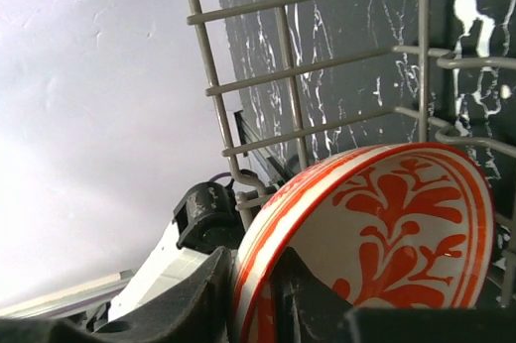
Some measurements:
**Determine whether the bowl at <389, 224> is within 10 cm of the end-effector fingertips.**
Yes.

